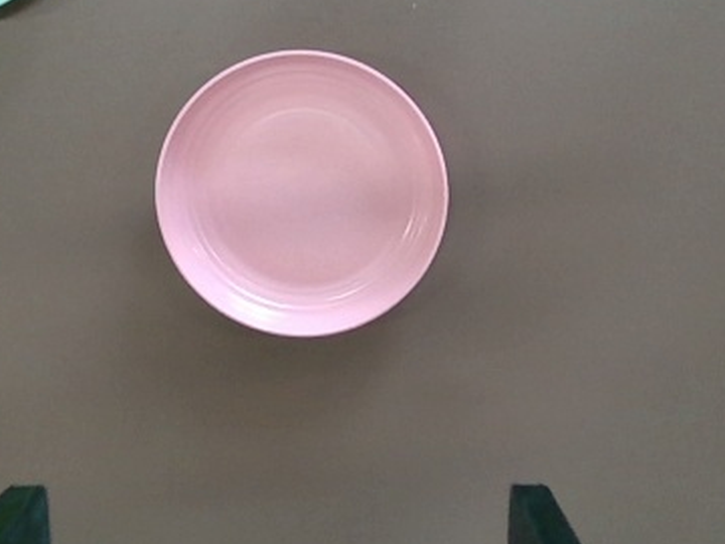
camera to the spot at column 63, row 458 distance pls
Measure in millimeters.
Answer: Along the camera's viewing axis, the spot at column 63, row 458 is 607 mm out.
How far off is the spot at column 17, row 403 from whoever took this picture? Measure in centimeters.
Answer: Measured from the camera, the spot at column 17, row 403 is 59.3 cm away.
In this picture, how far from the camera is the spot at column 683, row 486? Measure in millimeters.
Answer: Relative to the camera, the spot at column 683, row 486 sits at a depth of 623 mm.
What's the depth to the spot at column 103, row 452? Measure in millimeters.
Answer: Measured from the camera, the spot at column 103, row 452 is 606 mm away.
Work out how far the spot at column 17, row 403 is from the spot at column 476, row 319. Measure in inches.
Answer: Going straight from the spot at column 17, row 403 to the spot at column 476, row 319 covers 13.9 in.
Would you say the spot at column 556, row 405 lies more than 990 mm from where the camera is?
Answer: No
